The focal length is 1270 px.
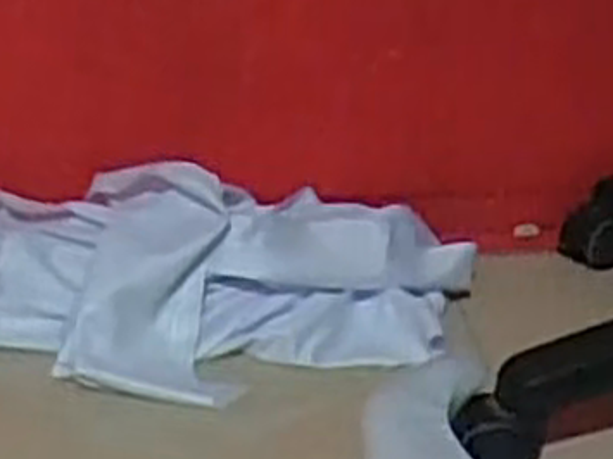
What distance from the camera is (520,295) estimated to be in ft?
3.851

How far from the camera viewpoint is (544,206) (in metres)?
1.309

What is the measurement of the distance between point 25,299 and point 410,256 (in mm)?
318

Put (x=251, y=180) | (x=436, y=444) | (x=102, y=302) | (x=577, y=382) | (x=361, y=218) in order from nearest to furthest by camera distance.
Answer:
(x=436, y=444), (x=577, y=382), (x=102, y=302), (x=361, y=218), (x=251, y=180)

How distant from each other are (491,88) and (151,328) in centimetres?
35.2

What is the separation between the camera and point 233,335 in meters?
1.022

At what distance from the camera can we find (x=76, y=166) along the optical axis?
121.3 cm

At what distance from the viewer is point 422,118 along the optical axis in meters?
1.105

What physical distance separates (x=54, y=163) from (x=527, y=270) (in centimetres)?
45.9

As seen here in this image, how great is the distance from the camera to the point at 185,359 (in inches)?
39.58

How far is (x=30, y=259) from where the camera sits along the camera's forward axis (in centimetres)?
101.1

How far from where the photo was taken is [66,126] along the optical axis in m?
1.144

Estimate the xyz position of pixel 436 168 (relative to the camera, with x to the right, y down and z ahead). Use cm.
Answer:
(12.3, -5.8, 119.4)

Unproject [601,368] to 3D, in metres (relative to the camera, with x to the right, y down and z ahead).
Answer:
(0.200, 0.094, 0.857)

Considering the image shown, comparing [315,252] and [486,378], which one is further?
[315,252]

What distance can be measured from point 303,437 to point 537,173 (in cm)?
46.3

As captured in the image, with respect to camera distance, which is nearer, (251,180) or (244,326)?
(244,326)

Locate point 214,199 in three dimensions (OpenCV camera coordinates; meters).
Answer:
(-0.072, -0.024, 0.995)

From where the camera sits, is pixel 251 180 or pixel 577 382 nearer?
pixel 577 382

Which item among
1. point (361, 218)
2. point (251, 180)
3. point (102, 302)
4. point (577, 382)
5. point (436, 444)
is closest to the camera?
point (436, 444)

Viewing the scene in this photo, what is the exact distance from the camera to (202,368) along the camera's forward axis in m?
1.000

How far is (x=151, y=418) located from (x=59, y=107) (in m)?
0.322

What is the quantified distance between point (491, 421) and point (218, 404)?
21.5 centimetres
